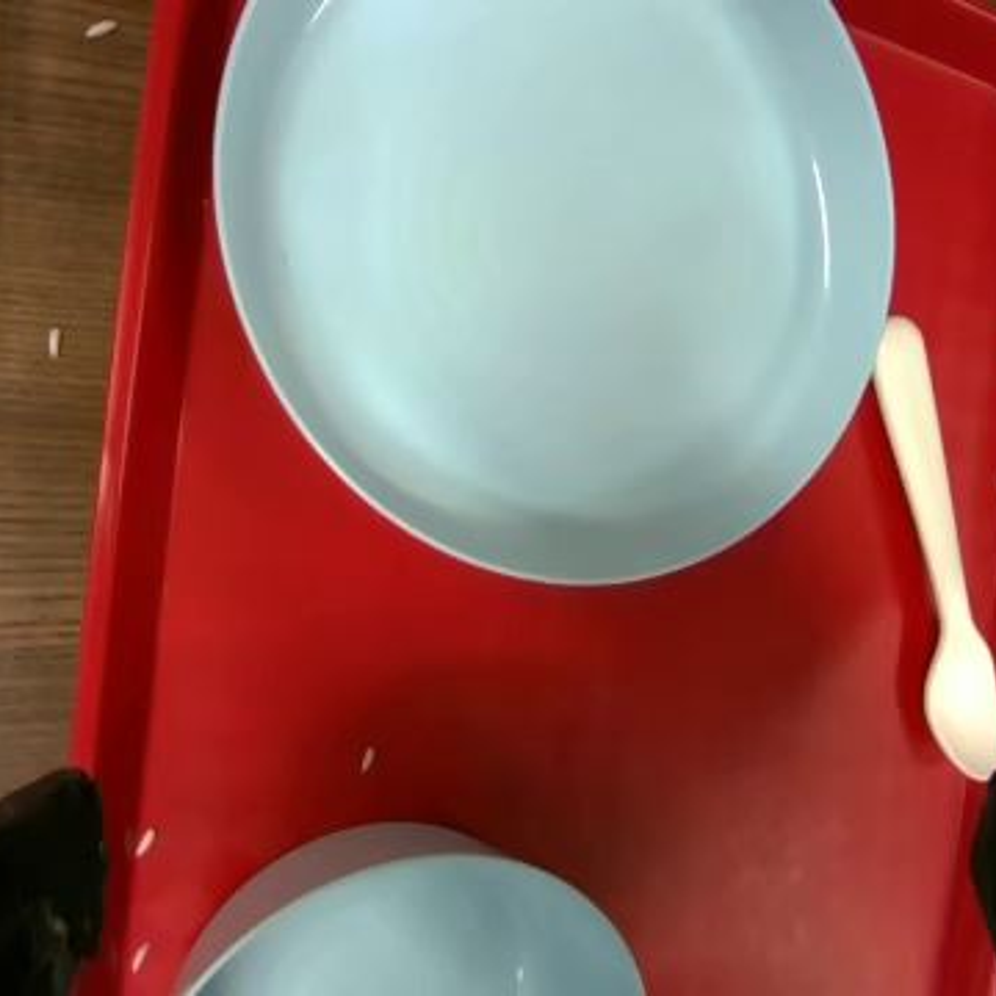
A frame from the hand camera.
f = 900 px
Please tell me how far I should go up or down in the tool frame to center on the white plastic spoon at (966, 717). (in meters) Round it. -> 0.13 m down
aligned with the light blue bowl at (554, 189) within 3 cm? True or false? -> False
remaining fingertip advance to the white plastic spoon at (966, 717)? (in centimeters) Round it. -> About 17 cm
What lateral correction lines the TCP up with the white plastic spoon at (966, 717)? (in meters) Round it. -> 0.14 m to the right
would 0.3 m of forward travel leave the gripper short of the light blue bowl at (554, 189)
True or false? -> False
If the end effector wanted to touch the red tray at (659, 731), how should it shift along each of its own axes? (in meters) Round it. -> 0.03 m to the right; 0.11 m down; 0.14 m forward
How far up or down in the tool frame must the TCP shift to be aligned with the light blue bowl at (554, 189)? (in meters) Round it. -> 0.04 m up
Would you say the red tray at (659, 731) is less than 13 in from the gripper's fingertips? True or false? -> True
